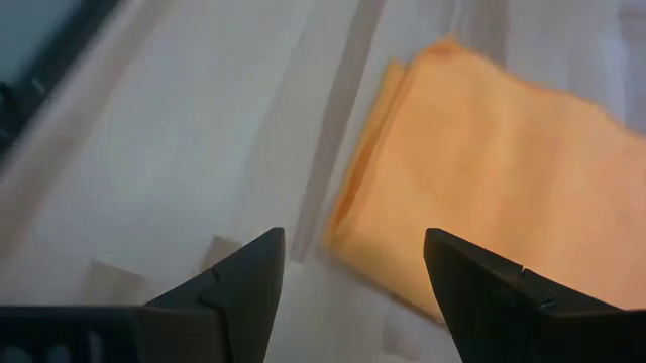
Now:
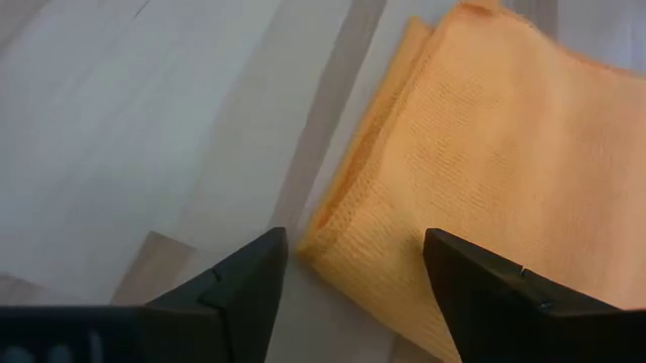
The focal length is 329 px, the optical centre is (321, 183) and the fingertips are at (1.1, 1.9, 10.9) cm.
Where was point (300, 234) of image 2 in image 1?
[320, 230]
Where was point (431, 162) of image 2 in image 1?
[412, 172]
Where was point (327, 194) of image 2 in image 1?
[337, 199]
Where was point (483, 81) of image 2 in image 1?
[448, 107]
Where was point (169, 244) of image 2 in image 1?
[227, 243]
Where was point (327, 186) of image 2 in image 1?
[336, 193]
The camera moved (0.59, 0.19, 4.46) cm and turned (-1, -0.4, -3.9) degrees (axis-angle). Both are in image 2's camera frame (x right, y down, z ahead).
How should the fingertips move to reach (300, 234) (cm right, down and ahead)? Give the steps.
In image 1: (320, 230)
Lens distortion: small
With the camera's turn undone = (320, 230) rotated by (1, 0.4, 3.9) degrees = (319, 224)
Shift in x = 319 − 300 = 19 px
Pixels from centre = 319 − 321 = -2 px
Depth = (focal length × move right − pixels from centre × move ahead) / shift = (329 × 0.59 − (-2) × 4.46) / 19 = (194.11 − (-8.92)) / 19 = 203.03 / 19 = 10.7 cm
Right of the camera = (x − centre x) × depth / focal length = (300 − 321) × 10.7 / 329 = -0.7 cm
Down from the camera = (y − centre y) × depth / focal length = (234 − 183) × 10.7 / 329 = 1.7 cm
From the fingertips = (right, down, depth) − fingertips = (-0.7, 1.7, 10.7) − (1.1, 1.9, 10.9) = (-1.8, -0.2, -0.2) cm
Between the fingers? yes
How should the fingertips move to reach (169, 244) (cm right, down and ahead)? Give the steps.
In image 1: (227, 243)
Lens distortion: small
With the camera's turn undone = (227, 243) rotated by (1, 0.4, 3.9) degrees = (226, 231)
Shift in x = 226 − 169 = 57 px
Pixels from centre = 226 − 321 = -95 px
Depth = (focal length × move right − pixels from centre × move ahead) / shift = (329 × 0.59 − (-95) × 4.46) / 57 = (194.11 − (-423.7)) / 57 = 617.81 / 57 = 10.8 cm
Right of the camera = (x − centre x) × depth / focal length = (169 − 321) × 10.8 / 329 = -5.0 cm
Down from the camera = (y − centre y) × depth / focal length = (244 − 183) × 10.8 / 329 = 2.0 cm
From the fingertips = (right, down, depth) − fingertips = (-5.0, 2.0, 10.8) − (1.1, 1.9, 10.9) = (-6.1, 0.1, -0.1) cm
Between the fingers? no
